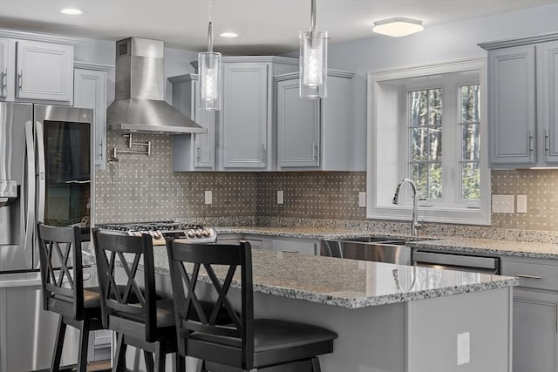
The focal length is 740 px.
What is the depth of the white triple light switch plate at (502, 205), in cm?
502.7
